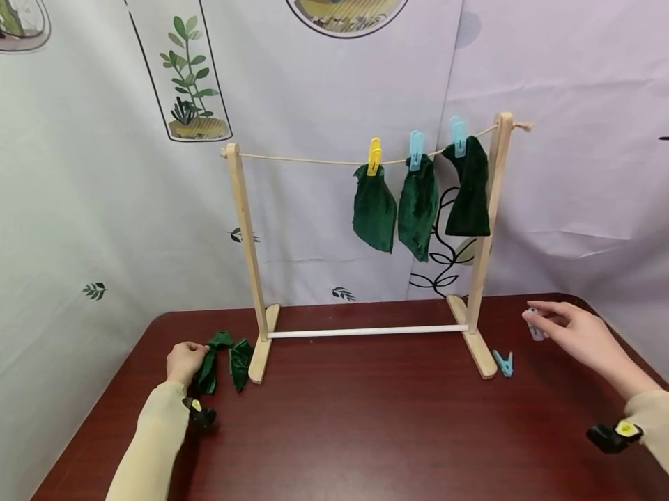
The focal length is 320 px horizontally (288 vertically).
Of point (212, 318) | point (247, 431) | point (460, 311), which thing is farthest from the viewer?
point (212, 318)

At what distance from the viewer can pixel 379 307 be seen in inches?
30.35

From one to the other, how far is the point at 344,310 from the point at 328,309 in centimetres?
4.0

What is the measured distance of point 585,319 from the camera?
1.546 feet

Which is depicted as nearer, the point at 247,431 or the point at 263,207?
the point at 247,431

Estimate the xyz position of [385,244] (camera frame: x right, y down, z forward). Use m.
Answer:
(0.082, -0.011, 0.530)

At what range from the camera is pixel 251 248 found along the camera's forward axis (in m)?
0.530

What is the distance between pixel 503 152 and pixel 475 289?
269 mm

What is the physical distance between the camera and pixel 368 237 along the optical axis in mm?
544

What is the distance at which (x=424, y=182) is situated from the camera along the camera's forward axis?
460mm

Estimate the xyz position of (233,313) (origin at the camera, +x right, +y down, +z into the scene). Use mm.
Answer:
(-272, 189, 847)

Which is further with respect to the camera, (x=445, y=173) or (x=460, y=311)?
(x=460, y=311)

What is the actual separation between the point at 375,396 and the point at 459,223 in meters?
0.355

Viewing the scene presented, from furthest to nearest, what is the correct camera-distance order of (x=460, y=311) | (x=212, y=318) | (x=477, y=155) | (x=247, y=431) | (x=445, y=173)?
(x=212, y=318), (x=460, y=311), (x=445, y=173), (x=247, y=431), (x=477, y=155)

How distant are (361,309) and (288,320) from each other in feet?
0.581

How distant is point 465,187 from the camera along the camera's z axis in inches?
18.14

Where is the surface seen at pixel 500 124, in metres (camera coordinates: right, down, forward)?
(0.207, -0.175, 0.417)

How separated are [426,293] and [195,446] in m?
0.560

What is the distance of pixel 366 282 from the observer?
2.418 ft

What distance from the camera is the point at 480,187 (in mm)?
460

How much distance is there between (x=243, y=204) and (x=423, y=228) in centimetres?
27.6

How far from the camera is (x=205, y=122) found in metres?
0.512

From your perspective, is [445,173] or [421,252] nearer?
[421,252]
